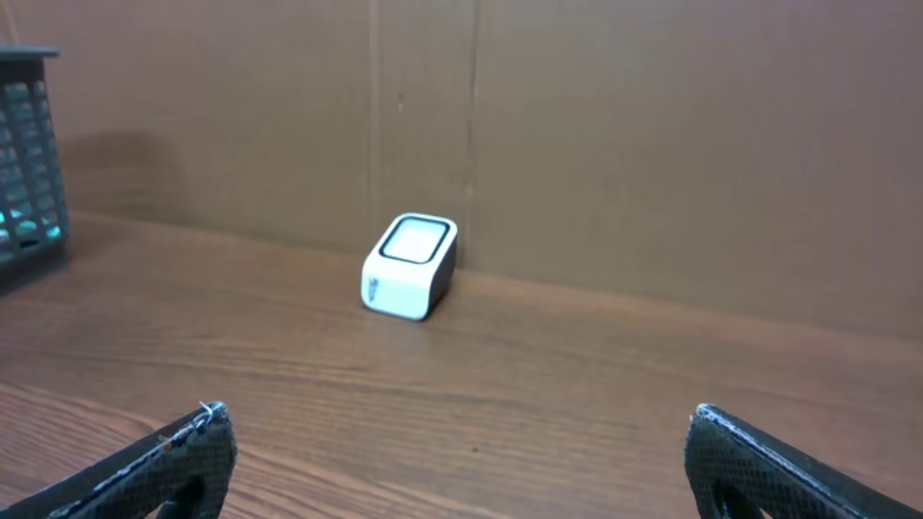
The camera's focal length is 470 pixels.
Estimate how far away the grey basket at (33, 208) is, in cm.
59.0
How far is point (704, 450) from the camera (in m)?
0.09
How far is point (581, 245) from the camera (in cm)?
63.6
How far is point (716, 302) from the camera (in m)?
0.61
